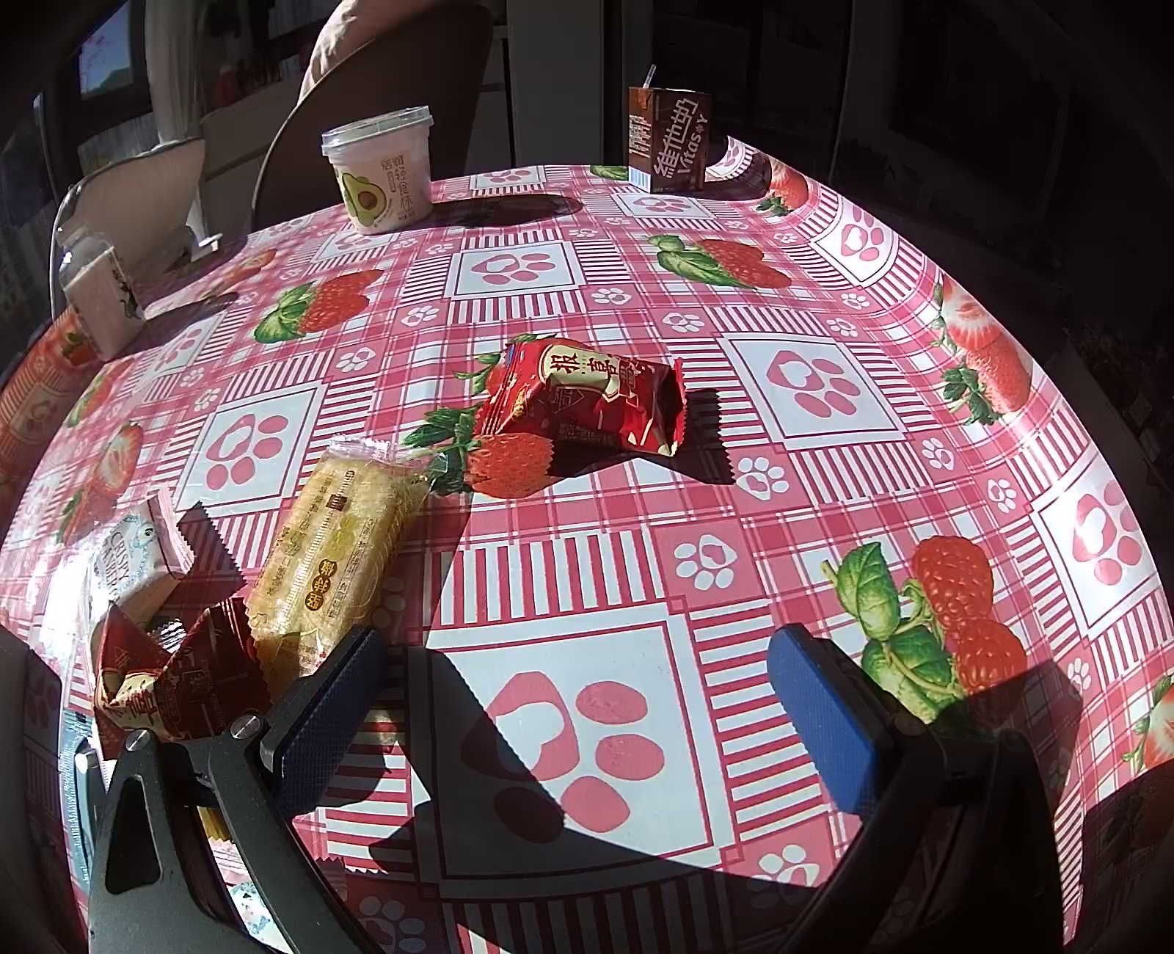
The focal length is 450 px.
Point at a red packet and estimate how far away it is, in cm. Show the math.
Pixel: (560, 389)
Edges: (577, 440), (587, 347)
Size in the image = sqrt((587 - 577)^2 + (440 - 347)^2) = 94 px
True size: about 3.5 cm
Distance from the camera = focal length * true size / size in the image = 450 * 3.5 / 94 = 16.8 cm
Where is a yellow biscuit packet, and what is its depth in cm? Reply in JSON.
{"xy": [340, 534], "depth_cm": 13.3}
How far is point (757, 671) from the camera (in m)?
0.12
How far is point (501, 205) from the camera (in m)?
0.33
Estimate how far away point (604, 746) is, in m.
0.11
